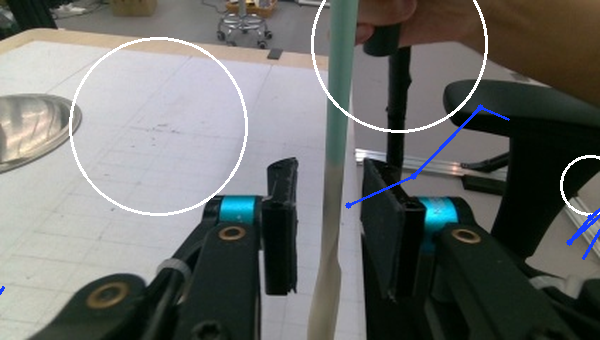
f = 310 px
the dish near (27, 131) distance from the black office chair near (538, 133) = 50 cm.
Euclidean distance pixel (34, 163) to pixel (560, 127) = 49 cm.
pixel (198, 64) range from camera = 45 cm.
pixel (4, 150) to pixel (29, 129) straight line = 3 cm.
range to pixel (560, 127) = 29 cm.
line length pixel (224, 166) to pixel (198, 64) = 24 cm.
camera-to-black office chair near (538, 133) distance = 30 cm.
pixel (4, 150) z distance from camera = 28 cm.
